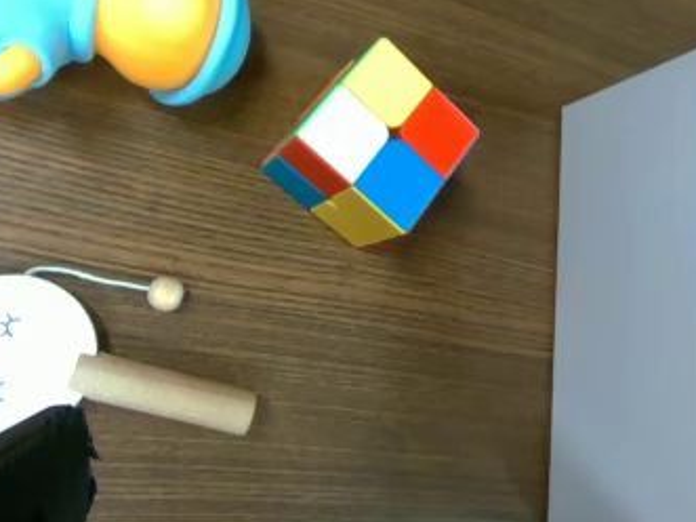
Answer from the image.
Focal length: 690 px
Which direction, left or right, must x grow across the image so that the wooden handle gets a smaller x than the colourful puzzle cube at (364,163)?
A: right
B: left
A: right
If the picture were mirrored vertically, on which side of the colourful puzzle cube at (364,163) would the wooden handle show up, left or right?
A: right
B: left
B: left
